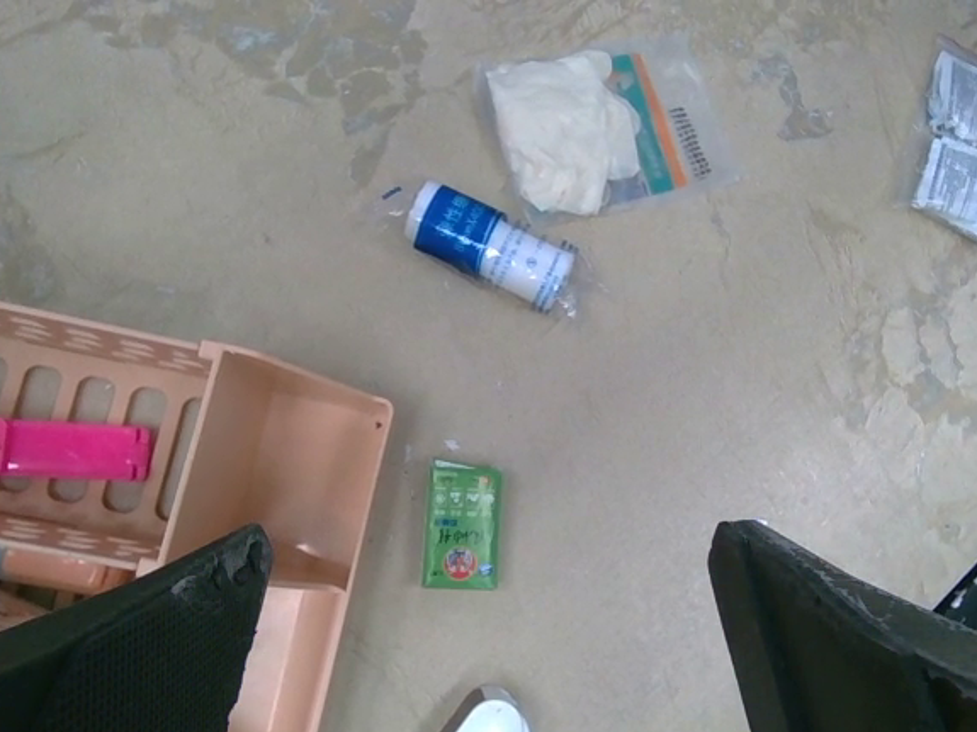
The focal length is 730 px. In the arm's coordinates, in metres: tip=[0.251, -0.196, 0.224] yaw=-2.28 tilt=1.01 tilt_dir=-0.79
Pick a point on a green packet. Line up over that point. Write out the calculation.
Green packet: at (464, 496)
Spot straight below the gripper: (469, 542)
Error right in the image ≈ -0.003 m
Error up in the image ≈ 0.021 m
Image right, in the arm's axes = (cos(yaw), sin(yaw)) = (cos(-2.28), sin(-2.28)) = (-0.651, -0.759)
Image up, in the arm's axes = (-sin(yaw), cos(yaw)) = (0.759, -0.651)
Move = error right · image right + error up · image up = -0.003 · (-0.651, -0.759) + 0.021 · (0.759, -0.651) = (0.018, -0.011) m
Goal = tip + move = (0.251, -0.196) + (0.018, -0.011) = (0.269, -0.207) m
Distance to move = √(0.018² + (-0.011)²) = 0.021 m
Lined up already (within 0.02 m)? 0.021 ≥ 0.02, so no
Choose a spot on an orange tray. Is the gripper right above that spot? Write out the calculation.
Orange tray: at (269, 433)
Spot straight below the gripper: (469, 542)
Error right in the image ≈ -0.095 m
Error up in the image ≈ 0.050 m
Image right, in the arm's axes = (cos(yaw), sin(yaw)) = (cos(-2.28), sin(-2.28)) = (-0.651, -0.759)
Image up, in the arm's axes = (-sin(yaw), cos(yaw)) = (0.759, -0.651)
Move = error right · image right + error up · image up = -0.095 · (-0.651, -0.759) + 0.050 · (0.759, -0.651) = (0.100, 0.040) m
Goal = tip + move = (0.251, -0.196) + (0.100, 0.040) = (0.351, -0.156) m
Distance to move = √(0.100² + 0.040²) = 0.108 m
Lined up (within 0.02 m)? 0.108 ≥ 0.02, so no
